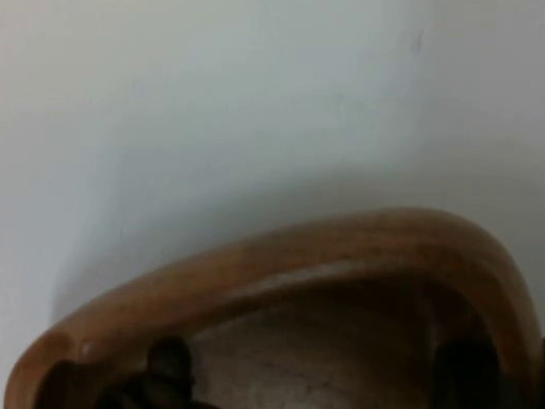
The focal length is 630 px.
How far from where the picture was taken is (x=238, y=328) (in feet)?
0.417

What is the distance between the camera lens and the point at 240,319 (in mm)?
126

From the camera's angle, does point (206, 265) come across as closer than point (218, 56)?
Yes

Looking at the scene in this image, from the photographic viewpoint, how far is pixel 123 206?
13.7 cm

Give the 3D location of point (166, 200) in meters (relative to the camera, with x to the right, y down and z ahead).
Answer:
(-0.023, -0.001, 0.136)

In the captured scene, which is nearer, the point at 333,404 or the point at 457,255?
the point at 457,255

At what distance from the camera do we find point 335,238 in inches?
4.09

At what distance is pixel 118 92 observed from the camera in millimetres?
136

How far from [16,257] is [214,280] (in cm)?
5.8

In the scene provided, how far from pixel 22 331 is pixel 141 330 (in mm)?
47

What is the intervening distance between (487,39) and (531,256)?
4.4cm

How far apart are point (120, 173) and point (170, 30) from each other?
0.032m

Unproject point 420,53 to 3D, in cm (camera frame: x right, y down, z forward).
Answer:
(3.0, -3.0, 12.9)

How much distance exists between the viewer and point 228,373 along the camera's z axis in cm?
12.9

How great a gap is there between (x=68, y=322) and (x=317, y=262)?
0.147ft

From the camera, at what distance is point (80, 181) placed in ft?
0.452

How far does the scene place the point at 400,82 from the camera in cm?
13.0

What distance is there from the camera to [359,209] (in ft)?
0.431

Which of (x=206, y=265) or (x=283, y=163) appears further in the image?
(x=283, y=163)

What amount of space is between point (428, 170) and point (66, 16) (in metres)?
0.083

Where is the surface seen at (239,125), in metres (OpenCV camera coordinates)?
(-0.007, -0.017, 0.134)
